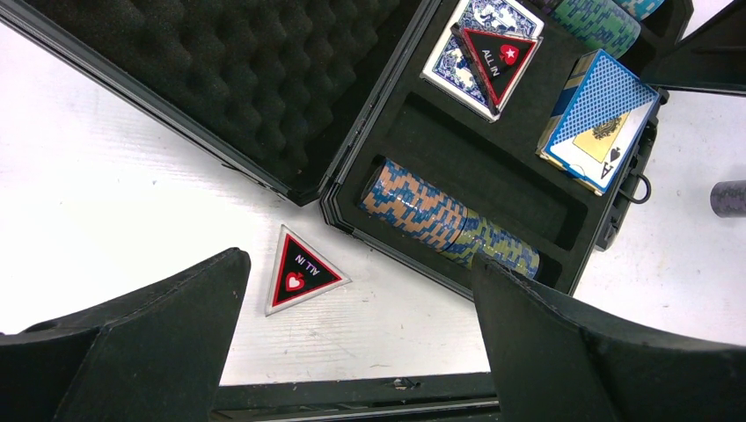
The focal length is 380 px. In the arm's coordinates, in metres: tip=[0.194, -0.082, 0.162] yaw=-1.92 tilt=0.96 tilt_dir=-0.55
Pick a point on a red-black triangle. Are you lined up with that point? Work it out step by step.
Red-black triangle: at (306, 274)
Spot straight below the gripper: (312, 244)
Offset right in the picture ≈ -0.004 m
Offset up in the picture ≈ -0.023 m
Picture right, in the arm's axes = (cos(yaw), sin(yaw)) = (cos(-1.92), sin(-1.92)) = (-0.342, -0.940)
Picture up, in the arm's axes = (-sin(yaw), cos(yaw)) = (0.940, -0.342)
Move = offset right × picture right + offset up × picture up = -0.004 × (-0.342, -0.940) + (-0.023) × (0.940, -0.342) = (-0.020, 0.012) m
Goal = tip + move = (0.194, -0.082) + (-0.020, 0.012) = (0.174, -0.070) m
Length of the move = √((-0.020)² + 0.012²) = 0.023 m
Lined up (within 0.02 m)? 0.023 ≥ 0.02, so no
